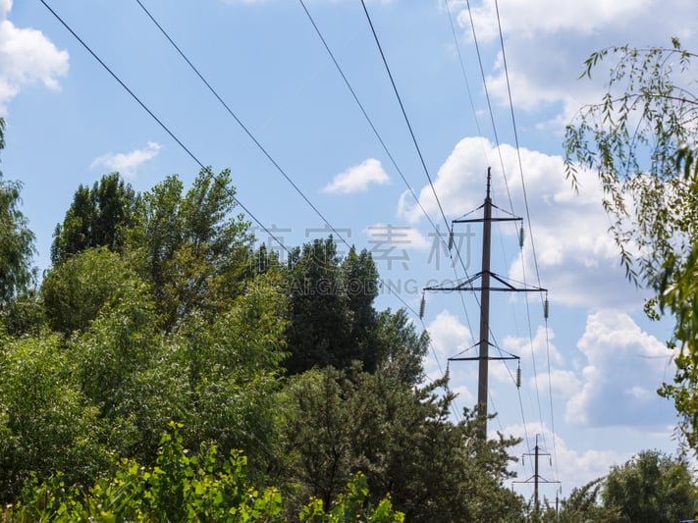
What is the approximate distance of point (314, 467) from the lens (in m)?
23.8

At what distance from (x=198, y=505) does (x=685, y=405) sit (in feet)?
16.1

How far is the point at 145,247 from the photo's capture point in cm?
3882

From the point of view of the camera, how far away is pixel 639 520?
2403 inches

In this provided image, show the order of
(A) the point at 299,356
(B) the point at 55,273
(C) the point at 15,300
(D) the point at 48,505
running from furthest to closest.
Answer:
(A) the point at 299,356, (B) the point at 55,273, (C) the point at 15,300, (D) the point at 48,505

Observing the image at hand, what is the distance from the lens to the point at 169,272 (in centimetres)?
3821

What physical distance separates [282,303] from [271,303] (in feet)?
19.5

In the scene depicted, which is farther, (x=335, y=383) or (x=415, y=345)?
(x=415, y=345)

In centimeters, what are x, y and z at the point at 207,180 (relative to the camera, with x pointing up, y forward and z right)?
(382, 4120, -662)

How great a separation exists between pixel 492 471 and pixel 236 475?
715 inches

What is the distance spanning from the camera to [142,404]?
19.0 metres

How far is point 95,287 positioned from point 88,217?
54.1ft

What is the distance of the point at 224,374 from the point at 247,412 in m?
2.04

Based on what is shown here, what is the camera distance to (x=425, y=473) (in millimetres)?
22028

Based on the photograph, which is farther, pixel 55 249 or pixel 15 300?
pixel 55 249

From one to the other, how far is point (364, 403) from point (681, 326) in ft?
62.1

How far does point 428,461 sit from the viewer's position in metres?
22.4

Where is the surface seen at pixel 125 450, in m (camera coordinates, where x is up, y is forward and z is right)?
(-3.86, 17.96, -4.56)

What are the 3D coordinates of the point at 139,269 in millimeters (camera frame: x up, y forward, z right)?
(-334, 37409, -8887)

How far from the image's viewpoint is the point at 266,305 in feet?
95.4

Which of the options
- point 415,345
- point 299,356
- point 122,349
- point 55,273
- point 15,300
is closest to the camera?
point 122,349

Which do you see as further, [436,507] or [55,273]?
[55,273]

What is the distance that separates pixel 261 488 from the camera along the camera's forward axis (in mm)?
22275
